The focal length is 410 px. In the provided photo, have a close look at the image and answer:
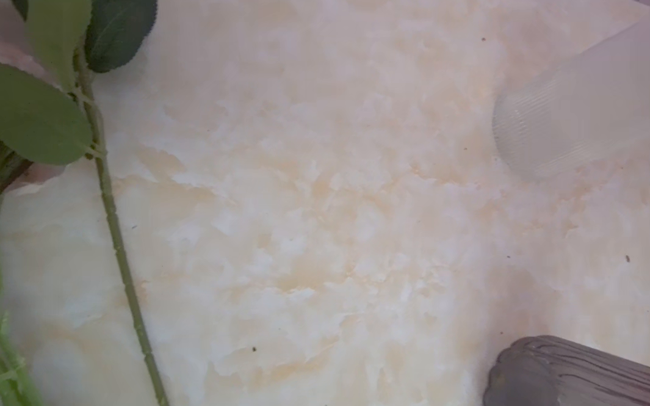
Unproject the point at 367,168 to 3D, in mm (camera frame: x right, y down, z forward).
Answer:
(34, -24, 307)

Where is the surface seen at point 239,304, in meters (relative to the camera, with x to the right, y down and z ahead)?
(-0.049, 0.058, 0.263)

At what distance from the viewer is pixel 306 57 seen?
0.308 m

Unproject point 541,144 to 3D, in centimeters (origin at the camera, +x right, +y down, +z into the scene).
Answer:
(18.1, -4.6, 31.7)

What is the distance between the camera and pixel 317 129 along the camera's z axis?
0.300m

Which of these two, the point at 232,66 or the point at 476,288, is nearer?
the point at 232,66

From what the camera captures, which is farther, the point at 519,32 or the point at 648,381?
the point at 519,32

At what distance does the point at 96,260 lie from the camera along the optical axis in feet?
0.811

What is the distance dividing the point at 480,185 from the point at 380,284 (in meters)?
0.124

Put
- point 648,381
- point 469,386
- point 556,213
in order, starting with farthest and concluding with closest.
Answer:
point 556,213, point 469,386, point 648,381

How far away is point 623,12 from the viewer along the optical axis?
0.458 metres

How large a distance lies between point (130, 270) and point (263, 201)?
0.267 feet

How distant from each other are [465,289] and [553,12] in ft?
1.006

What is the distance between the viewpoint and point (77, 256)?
245 millimetres

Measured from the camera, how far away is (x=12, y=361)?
8.04 inches

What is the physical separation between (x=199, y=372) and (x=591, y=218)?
14.63 inches

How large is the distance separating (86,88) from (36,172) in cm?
4.7

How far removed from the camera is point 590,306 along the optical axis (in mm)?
355

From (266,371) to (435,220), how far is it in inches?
6.27

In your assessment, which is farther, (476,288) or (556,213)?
(556,213)

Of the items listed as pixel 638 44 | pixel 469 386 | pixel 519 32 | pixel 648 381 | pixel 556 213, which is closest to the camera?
pixel 648 381

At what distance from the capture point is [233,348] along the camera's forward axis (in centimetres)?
25.8

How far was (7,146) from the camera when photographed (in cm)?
20.9
